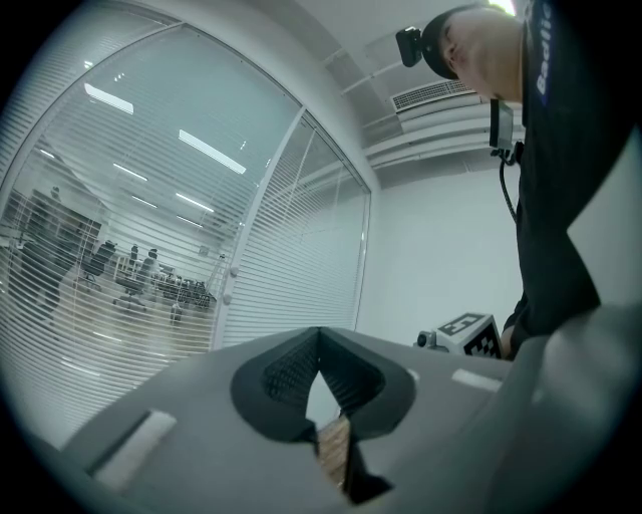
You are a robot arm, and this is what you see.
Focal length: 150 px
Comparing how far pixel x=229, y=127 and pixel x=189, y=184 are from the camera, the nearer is pixel x=189, y=184.
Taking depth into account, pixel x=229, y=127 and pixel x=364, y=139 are 63.9 inches apart.
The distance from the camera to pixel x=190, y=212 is 14.3 inches.
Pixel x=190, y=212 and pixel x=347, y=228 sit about 37.2 inches from each other.
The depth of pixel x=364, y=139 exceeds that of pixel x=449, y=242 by 15.6 inches.
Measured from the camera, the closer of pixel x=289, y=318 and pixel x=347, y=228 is pixel x=289, y=318.
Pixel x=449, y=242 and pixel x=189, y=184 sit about 67.2 inches from each other.
